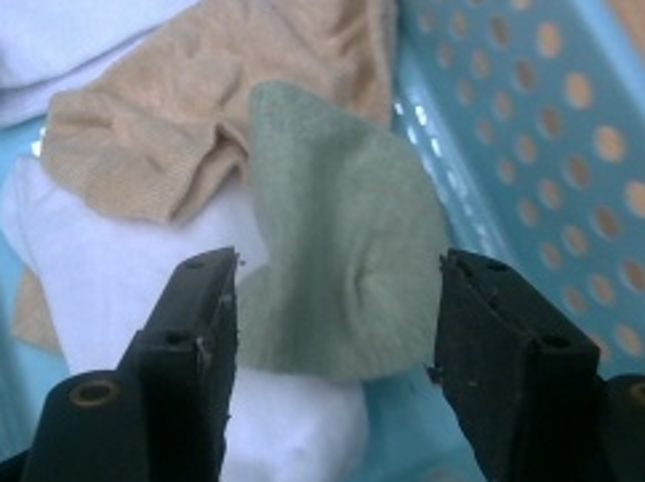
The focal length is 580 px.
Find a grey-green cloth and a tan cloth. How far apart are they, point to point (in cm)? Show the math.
Grey-green cloth: pixel (339, 304), depth ≈ 16.2 cm
Tan cloth: pixel (147, 131), depth ≈ 19.3 cm
Offset in the image plane ≈ 8.3 cm
Depth offset = 19.3 − 16.2 = 3.1 cm
Distance = √(offset in the image plane² + depth offset²) = √(8.3² + 3.1²) = 8.9 cm
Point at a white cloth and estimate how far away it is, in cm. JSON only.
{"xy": [14, 25], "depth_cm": 21.5}
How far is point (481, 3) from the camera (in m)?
0.164
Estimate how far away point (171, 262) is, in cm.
18.0
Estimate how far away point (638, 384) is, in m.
0.070
